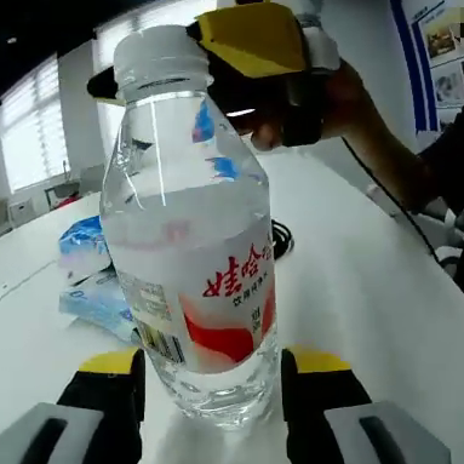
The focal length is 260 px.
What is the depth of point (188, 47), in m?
0.065
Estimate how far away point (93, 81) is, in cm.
9.4
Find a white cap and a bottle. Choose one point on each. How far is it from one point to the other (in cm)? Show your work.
White cap: at (158, 52), depth: about 6.2 cm
Bottle: at (184, 198), depth: about 6.6 cm
Gap across the image: about 4.6 cm
Depth gap = 6.6 - 6.2 = 0.4 cm
Total distance = sqrt(gap across the image^2 + depth gap^2) = sqrt(4.6^2 + 0.4^2) = 4.6 cm
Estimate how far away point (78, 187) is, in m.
2.447
